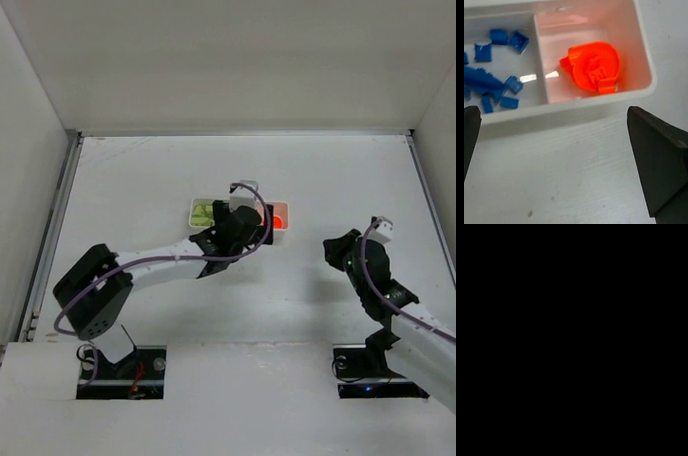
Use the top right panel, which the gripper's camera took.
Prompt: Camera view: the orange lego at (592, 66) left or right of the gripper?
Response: right

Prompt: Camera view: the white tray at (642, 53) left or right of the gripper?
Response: right

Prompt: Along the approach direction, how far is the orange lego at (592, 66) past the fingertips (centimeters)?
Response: 8.1 cm

